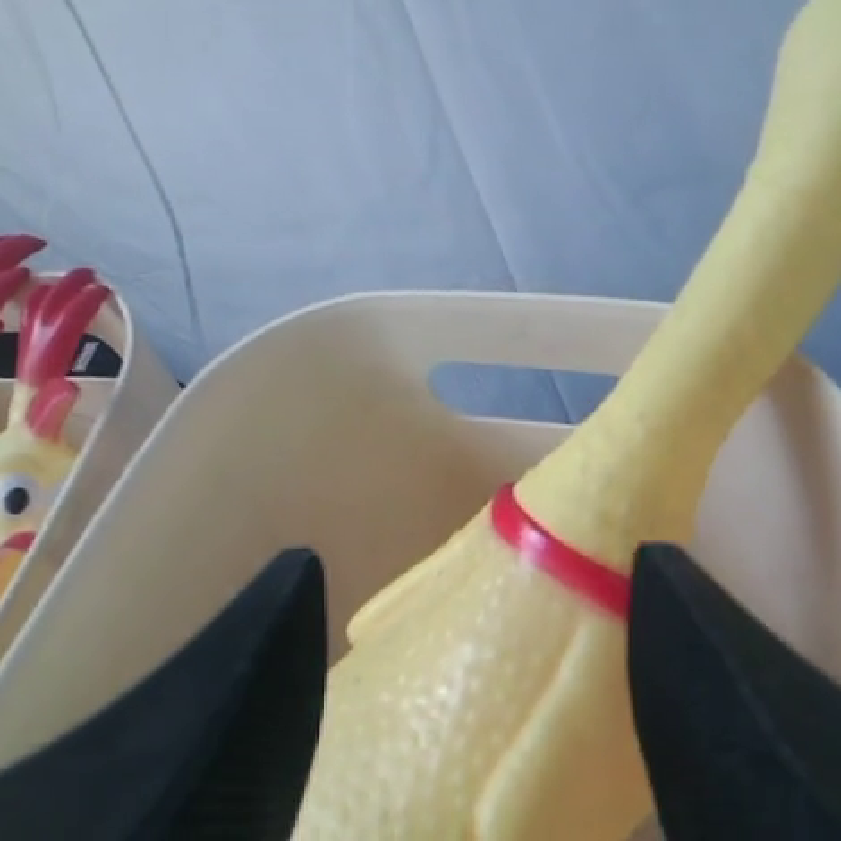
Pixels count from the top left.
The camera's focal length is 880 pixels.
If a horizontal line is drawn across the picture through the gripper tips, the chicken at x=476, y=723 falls below it.
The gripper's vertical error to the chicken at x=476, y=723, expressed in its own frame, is 2in down.
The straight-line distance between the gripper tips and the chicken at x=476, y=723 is 2in.
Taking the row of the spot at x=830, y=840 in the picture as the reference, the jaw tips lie above it.
